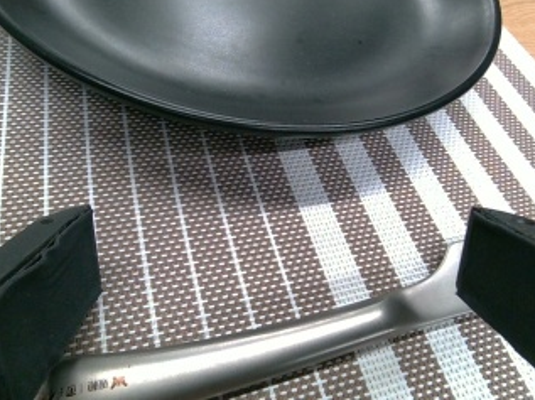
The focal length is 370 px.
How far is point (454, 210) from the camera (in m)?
0.128
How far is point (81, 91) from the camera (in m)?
0.132
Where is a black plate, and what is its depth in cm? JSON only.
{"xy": [275, 64], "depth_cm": 14.3}
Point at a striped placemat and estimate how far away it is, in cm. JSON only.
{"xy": [260, 230], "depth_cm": 11.4}
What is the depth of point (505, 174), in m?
0.141
